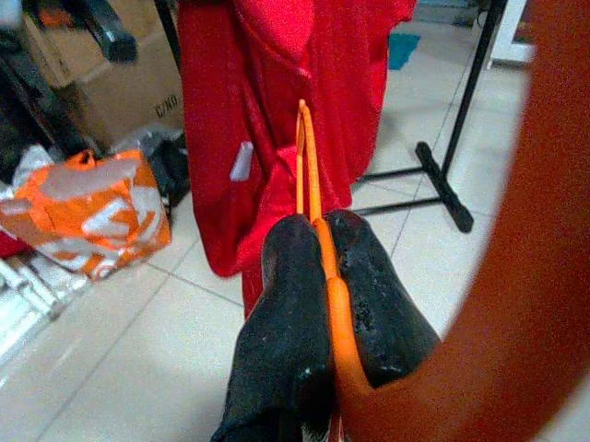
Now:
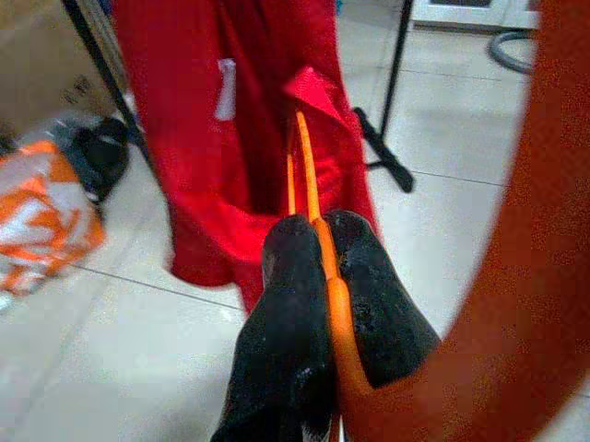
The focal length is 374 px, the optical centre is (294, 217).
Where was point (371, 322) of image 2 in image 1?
on the gripper
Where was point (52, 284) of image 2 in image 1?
[120, 274]
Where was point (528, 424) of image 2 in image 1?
on the gripper
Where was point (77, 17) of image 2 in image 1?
[175, 47]
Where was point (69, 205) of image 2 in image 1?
[146, 207]
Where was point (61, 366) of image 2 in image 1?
[118, 349]
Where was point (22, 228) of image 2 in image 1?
[105, 222]
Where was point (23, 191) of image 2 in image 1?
[111, 191]
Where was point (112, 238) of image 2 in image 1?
[176, 239]
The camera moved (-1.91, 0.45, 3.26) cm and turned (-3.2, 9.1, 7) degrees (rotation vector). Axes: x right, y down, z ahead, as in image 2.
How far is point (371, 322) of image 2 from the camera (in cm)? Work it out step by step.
Same point in image 1: it moves with the camera, so can't triangulate
Depth by eye ≈ 6.2 cm
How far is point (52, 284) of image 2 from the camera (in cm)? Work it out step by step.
Same point in image 1: (120, 274)
Lens distortion: small
Corrected for the turn = (120, 274) rotated by (3.2, -9.1, -7) degrees = (51, 283)
Shift in x = 51 − 52 = -1 px, too small to triangulate
Depth by eye ≈ 92.5 cm
